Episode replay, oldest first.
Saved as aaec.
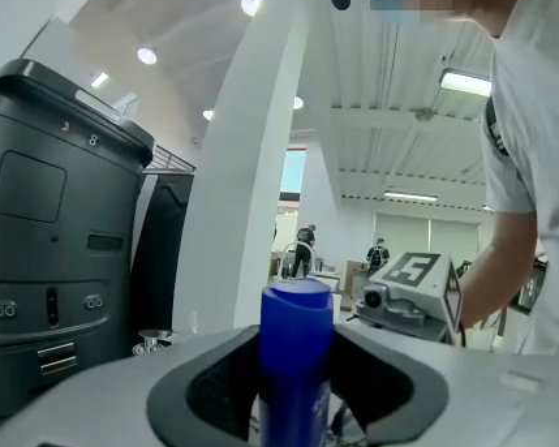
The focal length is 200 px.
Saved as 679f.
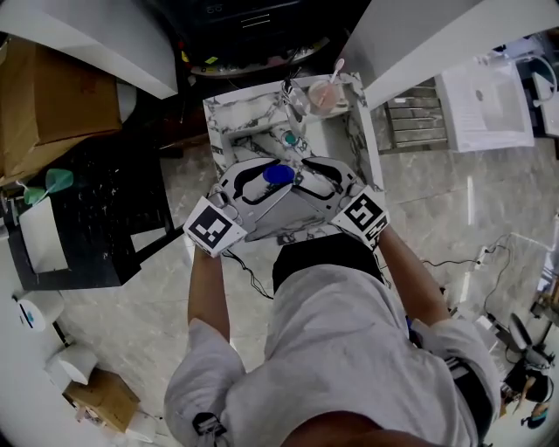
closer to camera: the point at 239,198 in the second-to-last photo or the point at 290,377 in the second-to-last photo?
the point at 290,377 in the second-to-last photo

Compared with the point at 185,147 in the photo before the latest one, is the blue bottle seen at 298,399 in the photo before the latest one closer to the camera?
yes

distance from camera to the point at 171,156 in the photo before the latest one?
around 5.94 m

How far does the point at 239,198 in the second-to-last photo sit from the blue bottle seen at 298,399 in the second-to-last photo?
around 0.52 m

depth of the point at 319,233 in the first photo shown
around 5.56 m

